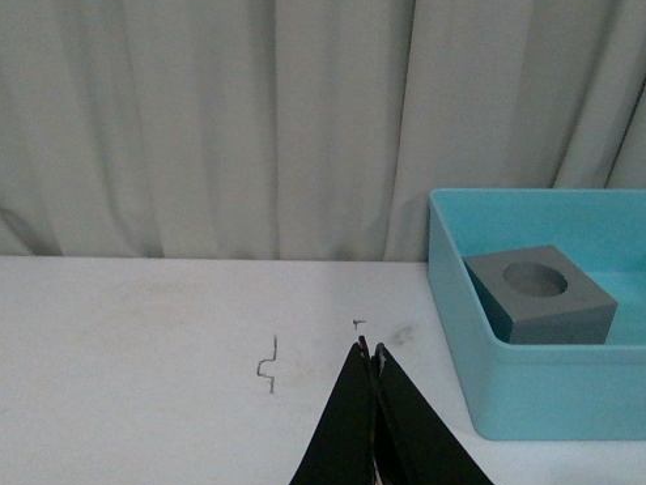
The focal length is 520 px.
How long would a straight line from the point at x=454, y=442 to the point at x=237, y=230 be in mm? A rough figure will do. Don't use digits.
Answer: Five hundred twenty-three millimetres.
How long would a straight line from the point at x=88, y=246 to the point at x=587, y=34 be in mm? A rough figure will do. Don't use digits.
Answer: Five hundred sixty millimetres.
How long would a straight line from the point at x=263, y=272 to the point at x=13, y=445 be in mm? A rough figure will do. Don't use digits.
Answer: Two hundred eighty-four millimetres.
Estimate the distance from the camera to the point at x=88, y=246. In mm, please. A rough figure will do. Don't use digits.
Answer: Five hundred ninety-eight millimetres.
